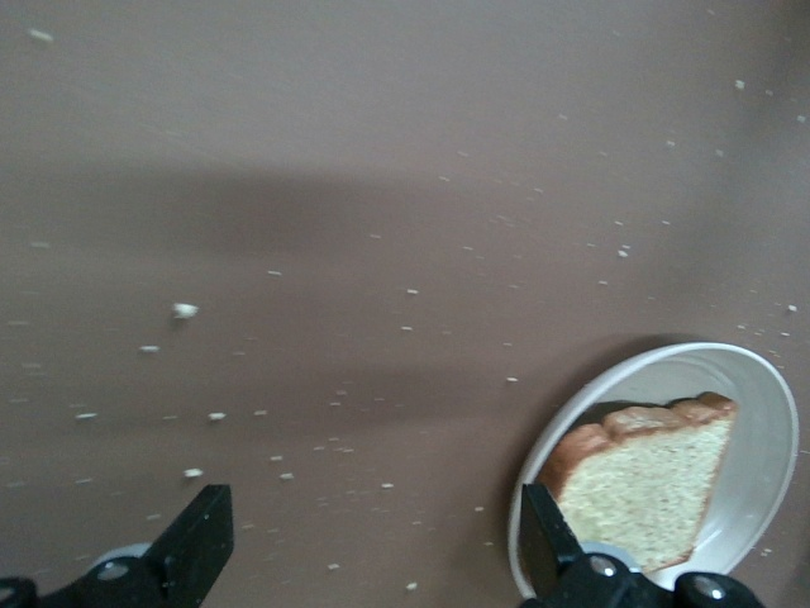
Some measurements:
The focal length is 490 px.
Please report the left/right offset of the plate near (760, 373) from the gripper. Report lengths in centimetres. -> 23.4cm right
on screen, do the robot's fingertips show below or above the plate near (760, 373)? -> below
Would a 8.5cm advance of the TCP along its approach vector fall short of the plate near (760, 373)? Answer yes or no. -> yes
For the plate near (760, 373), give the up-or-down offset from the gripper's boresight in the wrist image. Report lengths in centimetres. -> 0.9cm up
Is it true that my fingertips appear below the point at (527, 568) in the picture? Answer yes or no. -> no
